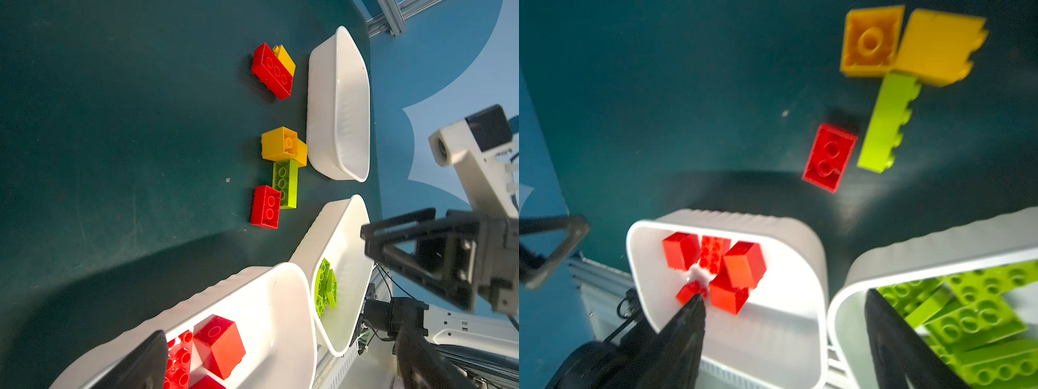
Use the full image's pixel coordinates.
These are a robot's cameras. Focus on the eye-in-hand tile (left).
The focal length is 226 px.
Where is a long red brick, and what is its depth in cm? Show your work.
Location: (272, 71)
Edges: (261, 81), (283, 64)
Size in pixels = √((283 − 261)² + (81 − 64)²) = 28 px
Actual size ≈ 4.0 cm
Distance = focal length × actual size ÷ size in pixels = 226 × 4.0 ÷ 28 = 32.3 cm
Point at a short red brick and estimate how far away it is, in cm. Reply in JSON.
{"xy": [266, 206], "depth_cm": 29.2}
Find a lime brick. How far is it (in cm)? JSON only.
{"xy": [285, 183], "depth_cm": 31.5}
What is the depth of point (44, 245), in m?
0.15
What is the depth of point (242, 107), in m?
0.29
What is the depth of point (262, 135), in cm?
31.0
